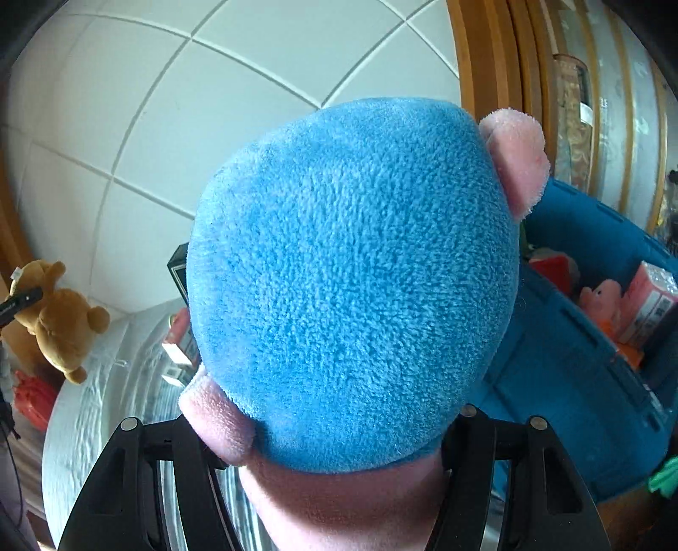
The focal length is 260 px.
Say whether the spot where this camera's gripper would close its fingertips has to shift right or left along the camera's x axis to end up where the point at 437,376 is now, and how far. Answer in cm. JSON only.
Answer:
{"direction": "right", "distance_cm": 2.3}

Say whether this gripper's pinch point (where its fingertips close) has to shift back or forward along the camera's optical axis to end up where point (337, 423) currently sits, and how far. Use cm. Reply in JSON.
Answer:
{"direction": "back", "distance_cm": 7.3}

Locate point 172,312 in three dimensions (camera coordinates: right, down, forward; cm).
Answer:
(-49.6, 7.4, 69.2)

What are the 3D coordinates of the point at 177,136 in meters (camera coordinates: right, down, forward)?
(-0.404, -0.394, 0.501)

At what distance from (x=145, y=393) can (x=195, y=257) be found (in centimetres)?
61.7

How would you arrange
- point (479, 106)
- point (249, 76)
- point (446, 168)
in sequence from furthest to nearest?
point (479, 106), point (249, 76), point (446, 168)

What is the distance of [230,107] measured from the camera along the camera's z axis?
507 mm

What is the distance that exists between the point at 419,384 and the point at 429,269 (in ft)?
0.085

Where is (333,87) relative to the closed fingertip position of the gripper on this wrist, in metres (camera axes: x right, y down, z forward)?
(-0.003, -0.567, 0.410)

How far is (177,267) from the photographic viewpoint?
55.3cm

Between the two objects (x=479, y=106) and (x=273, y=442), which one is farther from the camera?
(x=479, y=106)

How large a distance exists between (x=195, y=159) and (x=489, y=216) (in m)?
0.718

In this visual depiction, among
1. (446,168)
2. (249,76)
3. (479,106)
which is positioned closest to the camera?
(446,168)

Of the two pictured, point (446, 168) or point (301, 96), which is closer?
point (446, 168)

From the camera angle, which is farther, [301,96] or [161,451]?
[301,96]

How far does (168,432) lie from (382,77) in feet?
2.691

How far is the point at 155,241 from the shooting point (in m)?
0.636

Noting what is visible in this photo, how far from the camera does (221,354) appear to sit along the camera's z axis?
0.063 m

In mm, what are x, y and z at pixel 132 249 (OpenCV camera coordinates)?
(-615, -121, 619)

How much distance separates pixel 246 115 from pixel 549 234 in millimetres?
747

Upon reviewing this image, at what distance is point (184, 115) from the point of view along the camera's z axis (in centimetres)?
47.7

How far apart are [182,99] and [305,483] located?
29.96 inches

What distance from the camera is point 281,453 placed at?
64 mm

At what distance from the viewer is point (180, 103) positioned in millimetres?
453

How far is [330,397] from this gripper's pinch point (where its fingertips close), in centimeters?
7.4

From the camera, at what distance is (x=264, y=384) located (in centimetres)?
6.0

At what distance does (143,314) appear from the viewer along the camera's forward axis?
2.307ft
